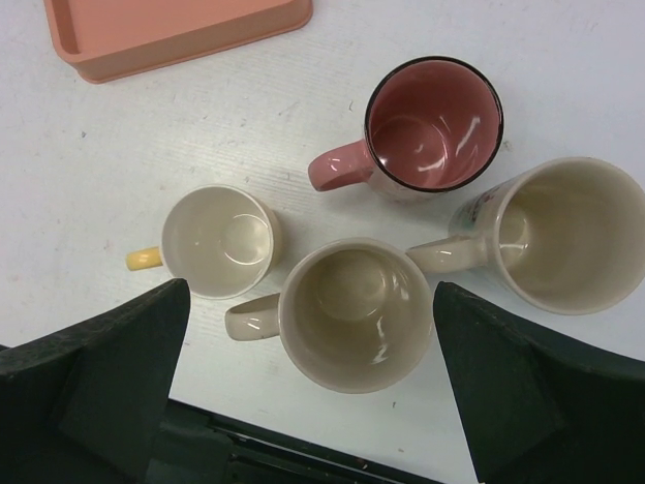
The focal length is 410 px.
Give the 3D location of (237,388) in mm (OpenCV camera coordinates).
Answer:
(-81, 139, 385)

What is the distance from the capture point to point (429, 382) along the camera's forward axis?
376 millimetres

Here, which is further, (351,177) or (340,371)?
(351,177)

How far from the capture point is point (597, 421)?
0.064 metres

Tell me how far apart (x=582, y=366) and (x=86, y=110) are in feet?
1.438

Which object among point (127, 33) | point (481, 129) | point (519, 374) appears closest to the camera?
point (519, 374)

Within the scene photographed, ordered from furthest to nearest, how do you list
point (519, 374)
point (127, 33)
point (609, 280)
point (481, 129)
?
point (127, 33)
point (481, 129)
point (609, 280)
point (519, 374)

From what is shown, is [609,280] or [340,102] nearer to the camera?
[609,280]

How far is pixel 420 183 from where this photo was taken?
36.3 centimetres

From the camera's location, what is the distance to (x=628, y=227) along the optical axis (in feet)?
0.795

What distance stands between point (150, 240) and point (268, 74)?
0.626 ft

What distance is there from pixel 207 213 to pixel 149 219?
10.0 centimetres

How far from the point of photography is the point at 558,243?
318 mm

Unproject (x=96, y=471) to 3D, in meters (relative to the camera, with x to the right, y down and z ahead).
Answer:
(-0.049, 0.049, 0.087)

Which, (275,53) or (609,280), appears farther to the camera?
(275,53)

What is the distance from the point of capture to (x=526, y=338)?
0.090m

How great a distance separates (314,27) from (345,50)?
36 mm

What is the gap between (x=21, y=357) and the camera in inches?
3.00

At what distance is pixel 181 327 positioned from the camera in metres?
0.140

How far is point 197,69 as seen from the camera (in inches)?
14.82

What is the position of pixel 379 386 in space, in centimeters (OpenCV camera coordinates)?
(3.4, 8.5, 24.0)

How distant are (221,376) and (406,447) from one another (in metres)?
0.185

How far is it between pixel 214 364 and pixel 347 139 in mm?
245
